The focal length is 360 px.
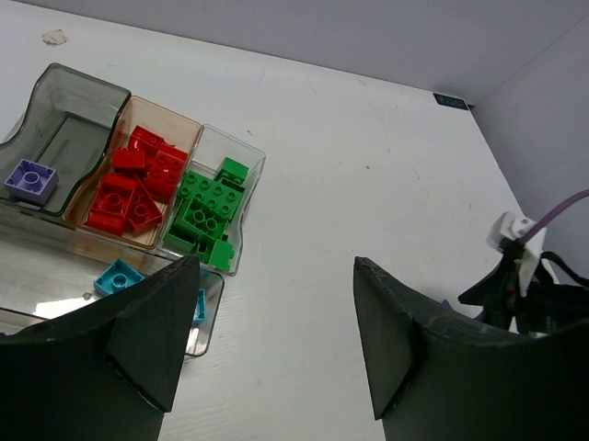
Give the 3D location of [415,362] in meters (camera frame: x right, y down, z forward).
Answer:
(0.027, 0.030, 0.076)

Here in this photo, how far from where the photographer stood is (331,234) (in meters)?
0.503

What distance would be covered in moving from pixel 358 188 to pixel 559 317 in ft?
0.987

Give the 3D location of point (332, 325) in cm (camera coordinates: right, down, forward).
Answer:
(5.5, 12.5, 44.2)

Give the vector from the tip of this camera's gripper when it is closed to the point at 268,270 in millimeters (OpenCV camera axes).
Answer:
(-18, 39, 287)

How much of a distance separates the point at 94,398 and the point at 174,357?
0.160 ft

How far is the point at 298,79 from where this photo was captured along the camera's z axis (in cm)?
61.7

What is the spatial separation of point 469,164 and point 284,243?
0.491 metres

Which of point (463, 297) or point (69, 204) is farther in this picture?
point (463, 297)

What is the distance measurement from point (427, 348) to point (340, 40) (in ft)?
2.127

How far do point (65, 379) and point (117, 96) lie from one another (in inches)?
15.23

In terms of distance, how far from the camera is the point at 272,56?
61.5cm

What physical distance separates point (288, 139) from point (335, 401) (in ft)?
1.183

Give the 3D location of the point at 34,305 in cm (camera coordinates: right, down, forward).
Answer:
(-22.7, 7.3, 32.0)

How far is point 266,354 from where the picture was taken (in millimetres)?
392

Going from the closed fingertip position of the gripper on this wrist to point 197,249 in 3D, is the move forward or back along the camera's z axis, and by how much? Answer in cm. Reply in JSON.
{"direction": "forward", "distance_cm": 22.9}

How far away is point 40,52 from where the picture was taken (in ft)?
1.408

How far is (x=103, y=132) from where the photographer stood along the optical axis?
0.417m

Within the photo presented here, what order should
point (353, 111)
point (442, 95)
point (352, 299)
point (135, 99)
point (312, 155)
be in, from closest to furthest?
point (135, 99)
point (352, 299)
point (312, 155)
point (353, 111)
point (442, 95)

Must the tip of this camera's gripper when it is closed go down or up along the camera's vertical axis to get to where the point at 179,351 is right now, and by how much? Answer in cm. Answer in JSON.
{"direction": "down", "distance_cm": 2.7}

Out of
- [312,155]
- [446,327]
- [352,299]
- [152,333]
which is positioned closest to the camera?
[446,327]

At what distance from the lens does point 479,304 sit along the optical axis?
0.481 meters

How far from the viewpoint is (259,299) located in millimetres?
416

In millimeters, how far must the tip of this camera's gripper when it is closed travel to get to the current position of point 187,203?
247

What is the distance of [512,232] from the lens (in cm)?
36.5

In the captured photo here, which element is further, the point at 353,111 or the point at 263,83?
the point at 353,111
